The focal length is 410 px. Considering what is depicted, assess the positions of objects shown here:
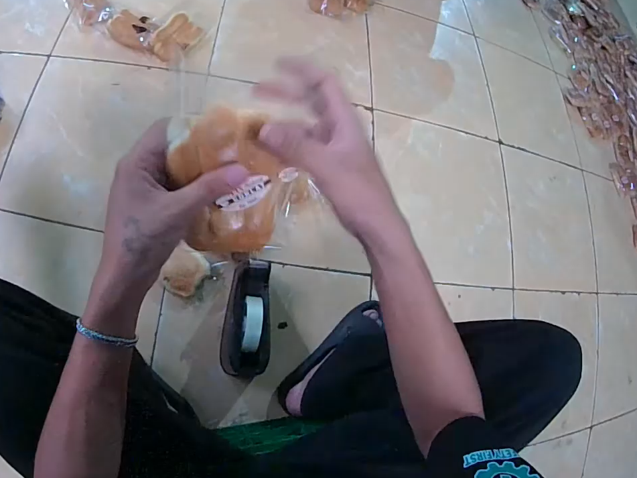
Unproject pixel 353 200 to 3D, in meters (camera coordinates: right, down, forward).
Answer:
(0.027, -0.028, 0.309)

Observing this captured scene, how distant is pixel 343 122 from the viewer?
0.31m

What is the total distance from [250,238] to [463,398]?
10.25 inches

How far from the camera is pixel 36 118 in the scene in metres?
0.70

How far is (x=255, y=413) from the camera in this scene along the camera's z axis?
707mm

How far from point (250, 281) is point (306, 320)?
0.496 ft

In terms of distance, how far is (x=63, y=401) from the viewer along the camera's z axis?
0.859 feet

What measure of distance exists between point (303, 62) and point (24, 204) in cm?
65.6

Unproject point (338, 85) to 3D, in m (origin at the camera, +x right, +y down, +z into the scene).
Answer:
(0.019, -0.123, 0.319)

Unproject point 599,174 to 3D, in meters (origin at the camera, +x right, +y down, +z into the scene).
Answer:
(1.041, -0.180, 1.226)

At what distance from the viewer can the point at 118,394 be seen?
291mm

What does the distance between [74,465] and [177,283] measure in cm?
46.6

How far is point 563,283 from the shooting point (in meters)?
1.03

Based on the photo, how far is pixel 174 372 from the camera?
2.232 ft

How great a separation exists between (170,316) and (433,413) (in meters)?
0.52

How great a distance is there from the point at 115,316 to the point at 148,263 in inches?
1.93

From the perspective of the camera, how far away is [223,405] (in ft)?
2.27

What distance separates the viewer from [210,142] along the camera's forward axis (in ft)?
0.95
